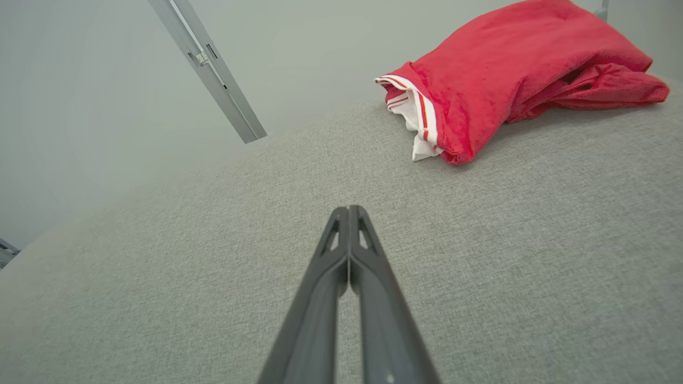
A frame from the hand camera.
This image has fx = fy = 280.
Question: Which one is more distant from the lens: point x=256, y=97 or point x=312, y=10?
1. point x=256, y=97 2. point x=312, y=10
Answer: 1. point x=256, y=97

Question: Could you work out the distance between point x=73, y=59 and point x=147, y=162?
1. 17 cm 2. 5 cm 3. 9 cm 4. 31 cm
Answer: 4. 31 cm

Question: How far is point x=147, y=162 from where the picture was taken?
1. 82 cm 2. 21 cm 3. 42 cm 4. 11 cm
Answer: 1. 82 cm

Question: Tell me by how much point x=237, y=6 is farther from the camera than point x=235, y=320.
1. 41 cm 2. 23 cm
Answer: 1. 41 cm

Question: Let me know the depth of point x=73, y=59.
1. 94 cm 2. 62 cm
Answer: 2. 62 cm

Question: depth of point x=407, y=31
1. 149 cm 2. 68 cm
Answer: 2. 68 cm

